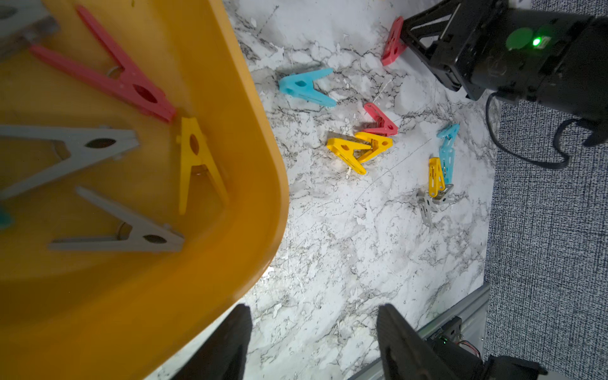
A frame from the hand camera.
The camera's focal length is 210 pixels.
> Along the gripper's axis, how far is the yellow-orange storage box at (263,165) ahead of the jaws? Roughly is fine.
4 cm ahead.
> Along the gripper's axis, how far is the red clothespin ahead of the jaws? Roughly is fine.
21 cm ahead.
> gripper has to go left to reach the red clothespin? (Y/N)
N
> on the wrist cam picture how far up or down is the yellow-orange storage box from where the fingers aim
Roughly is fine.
Go 5 cm up.
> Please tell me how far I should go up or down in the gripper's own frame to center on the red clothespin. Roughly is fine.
Go 12 cm up.
